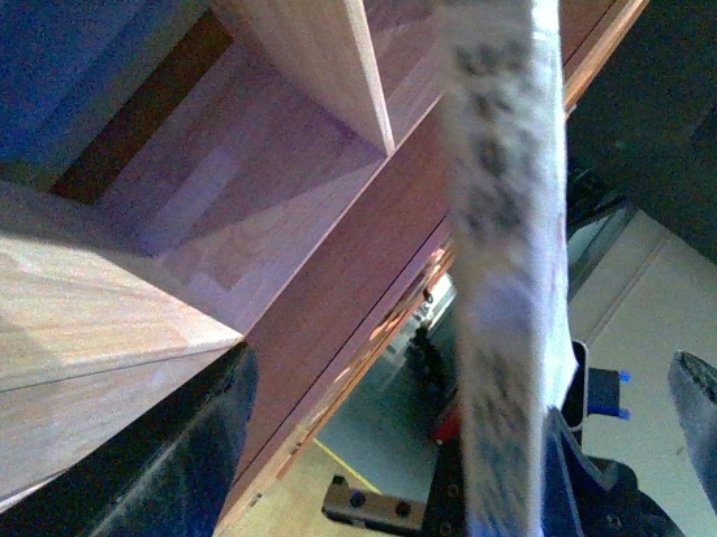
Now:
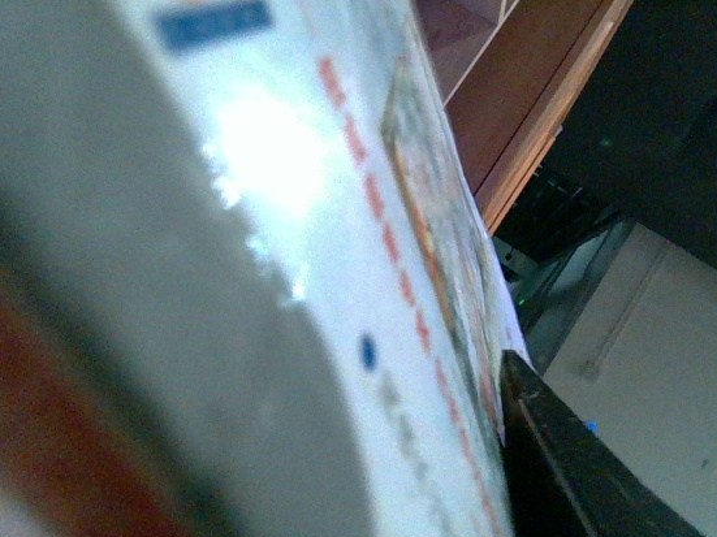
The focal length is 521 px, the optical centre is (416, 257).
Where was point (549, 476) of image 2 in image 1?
on the gripper
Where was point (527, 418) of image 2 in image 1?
on the gripper
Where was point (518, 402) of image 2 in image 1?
on the gripper
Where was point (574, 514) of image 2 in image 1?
on the gripper
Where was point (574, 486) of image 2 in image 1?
on the gripper
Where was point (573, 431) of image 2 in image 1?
on the gripper
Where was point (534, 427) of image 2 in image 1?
on the gripper
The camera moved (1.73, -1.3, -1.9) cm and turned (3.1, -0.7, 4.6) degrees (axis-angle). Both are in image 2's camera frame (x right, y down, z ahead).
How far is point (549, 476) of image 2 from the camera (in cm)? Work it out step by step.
Match in image 1: it moves with the camera, so can't triangulate
Depth by eye: about 6.7 cm
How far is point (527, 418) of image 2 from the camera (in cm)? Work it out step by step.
Match in image 1: it moves with the camera, so can't triangulate
Depth by eye: about 7.6 cm
